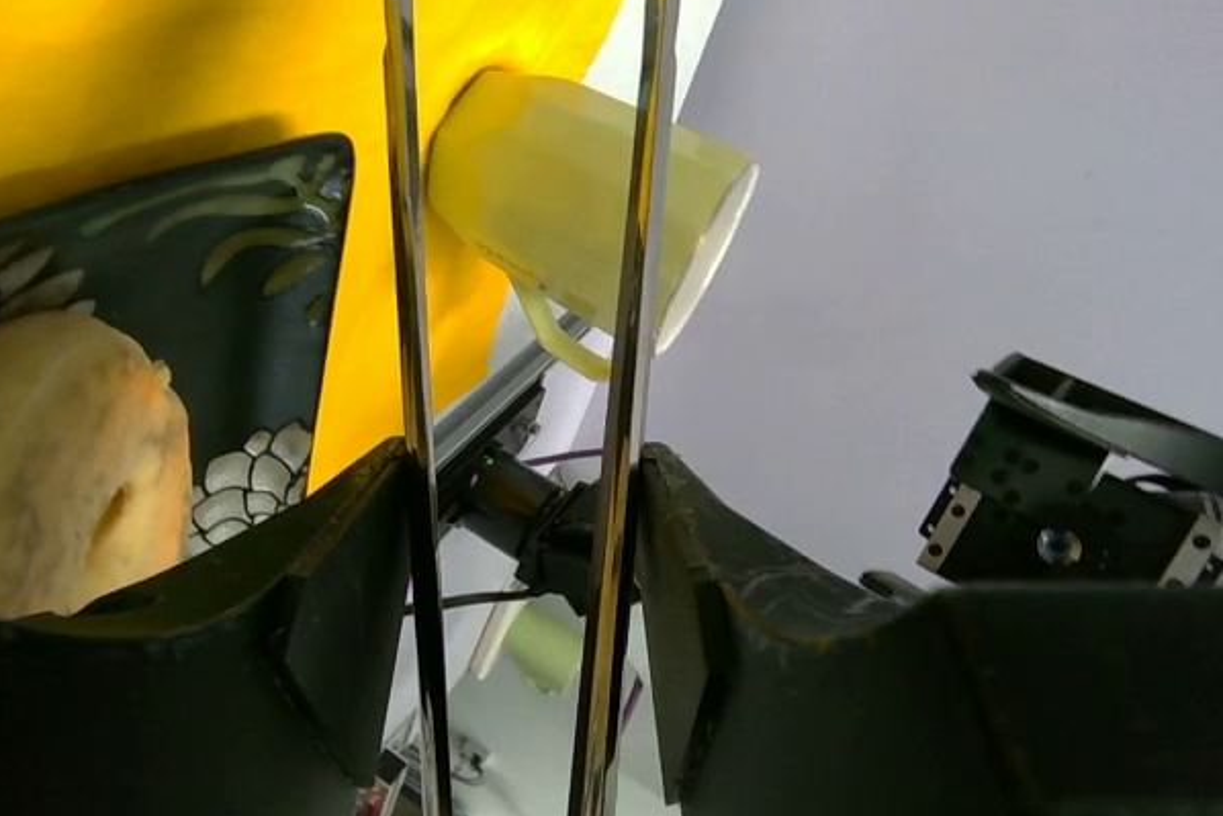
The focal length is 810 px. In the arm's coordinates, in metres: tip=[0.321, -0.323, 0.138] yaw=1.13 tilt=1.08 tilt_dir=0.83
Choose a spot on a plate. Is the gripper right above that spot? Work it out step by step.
Plate: pixel (207, 258)
Spot straight below the gripper: (113, 230)
Offset right in the picture ≈ 0.015 m
Offset up in the picture ≈ -0.037 m
Picture right, in the arm's axes = (cos(yaw), sin(yaw)) = (cos(1.13), sin(1.13)) = (0.427, 0.904)
Picture up, in the arm's axes = (-sin(yaw), cos(yaw)) = (-0.904, 0.427)
Move = offset right * picture right + offset up * picture up = 0.015 * (0.427, 0.904) + (-0.037) * (-0.904, 0.427) = (0.040, -0.002) m
Target = tip + move = (0.321, -0.323) + (0.040, -0.002) = (0.361, -0.325) m
Distance to move = sqrt(0.040^2 + (-0.002)^2) = 0.040 m
Lined up (within 0.02 m)? 0.040 >= 0.02, so no
